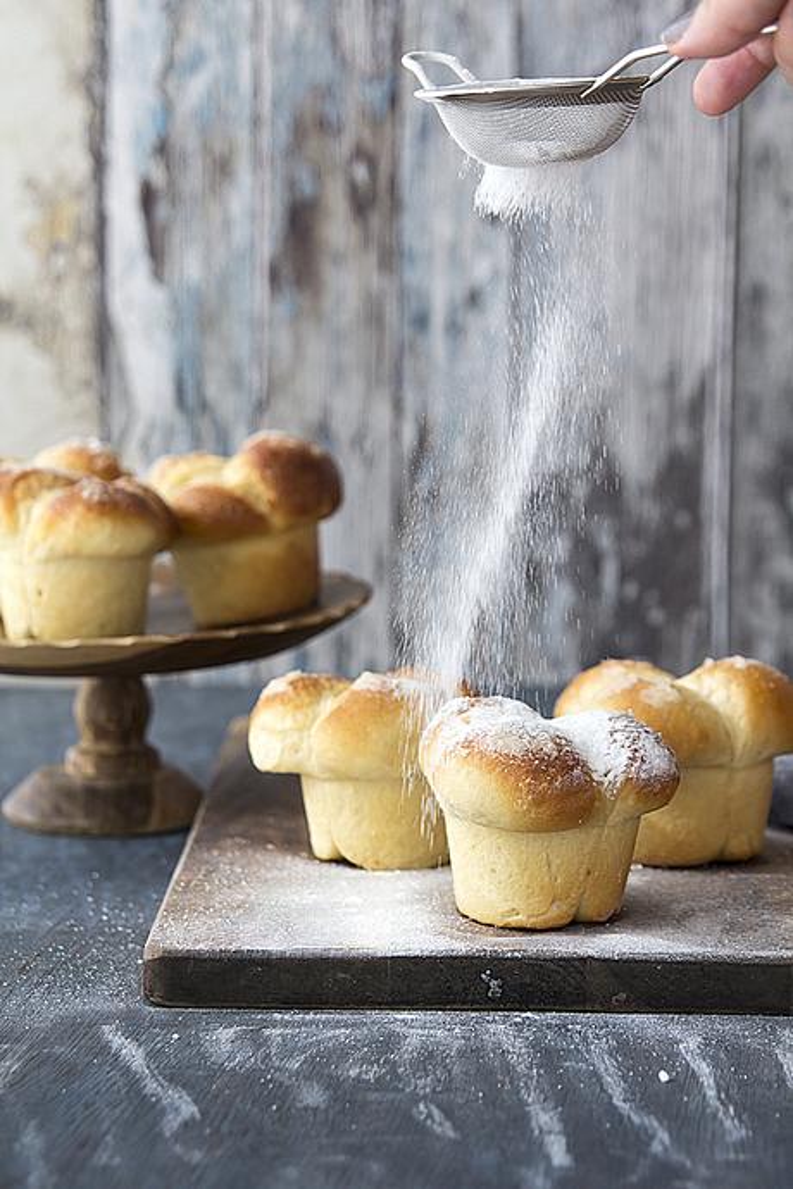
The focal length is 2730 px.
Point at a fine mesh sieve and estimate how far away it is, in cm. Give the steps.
Pixel: (536, 109)
Endpoints: (416, 95), (774, 30)
Span in pixels = sqrt((774 - 416)^2 + (95 - 30)^2) = 364 px
True span ≈ 12.0 cm
Depth = focal length * true span / span in pixels = 2730 * 12.0 / 364 = 90.0 cm
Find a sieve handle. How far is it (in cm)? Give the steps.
Pixel: (650, 54)
Endpoints: (581, 95), (778, 26)
Span in pixels = sqrt((778 - 581)^2 + (95 - 26)^2) = 209 px
True span ≈ 6.6 cm
Depth = focal length * true span / span in pixels = 2730 * 6.6 / 209 = 86.2 cm
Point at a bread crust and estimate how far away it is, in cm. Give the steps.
Pixel: (542, 767)
Endpoints: (421, 757), (676, 778)
Span in pixels = sqrt((676 - 421)^2 + (778 - 757)^2) = 256 px
True span ≈ 7.9 cm
Depth = focal length * true span / span in pixels = 2730 * 7.9 / 256 = 84.2 cm
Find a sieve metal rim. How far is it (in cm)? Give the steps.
Pixel: (536, 90)
Endpoints: (416, 93), (643, 87)
Span in pixels = sqrt((643 - 416)^2 + (93 - 87)^2) = 227 px
True span ≈ 7.3 cm
Depth = focal length * true span / span in pixels = 2730 * 7.3 / 227 = 87.8 cm
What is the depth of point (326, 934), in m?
0.84
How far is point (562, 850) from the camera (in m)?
0.85
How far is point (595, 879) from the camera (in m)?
0.85
